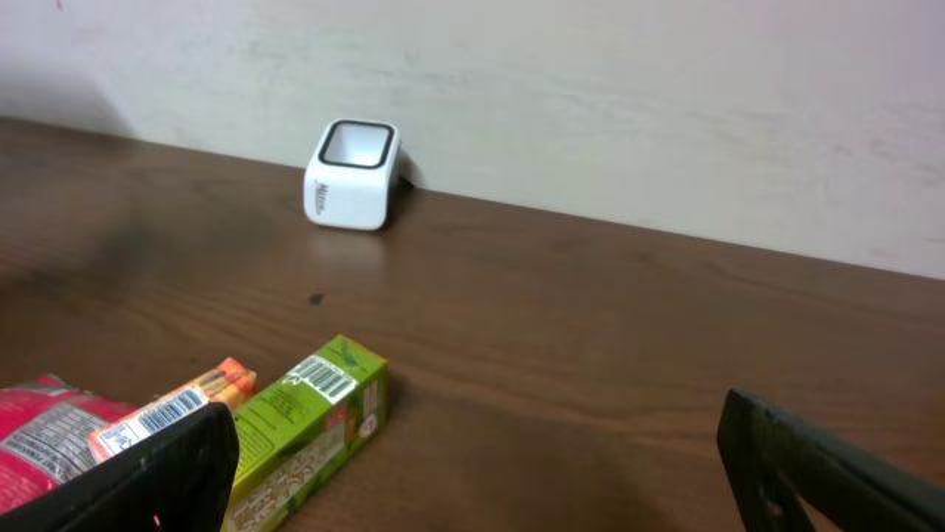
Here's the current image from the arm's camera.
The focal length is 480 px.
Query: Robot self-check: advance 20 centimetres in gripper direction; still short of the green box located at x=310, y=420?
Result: no
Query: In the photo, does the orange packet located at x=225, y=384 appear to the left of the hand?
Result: yes
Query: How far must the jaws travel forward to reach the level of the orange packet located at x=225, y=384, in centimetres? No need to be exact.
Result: roughly 12 centimetres
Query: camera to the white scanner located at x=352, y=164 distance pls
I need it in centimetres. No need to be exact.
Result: roughly 49 centimetres
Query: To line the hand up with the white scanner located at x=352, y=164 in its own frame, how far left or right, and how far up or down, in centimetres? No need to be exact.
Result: left by 12 centimetres, down by 4 centimetres
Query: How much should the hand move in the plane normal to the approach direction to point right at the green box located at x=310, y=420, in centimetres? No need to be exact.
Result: left by 7 centimetres, down by 9 centimetres
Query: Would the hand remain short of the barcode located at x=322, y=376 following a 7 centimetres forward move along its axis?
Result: yes
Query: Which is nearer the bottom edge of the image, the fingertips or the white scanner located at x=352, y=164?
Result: the fingertips
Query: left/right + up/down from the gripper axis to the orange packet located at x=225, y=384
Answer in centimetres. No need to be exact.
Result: left by 12 centimetres, down by 8 centimetres
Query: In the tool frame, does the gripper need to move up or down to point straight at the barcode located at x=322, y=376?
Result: down
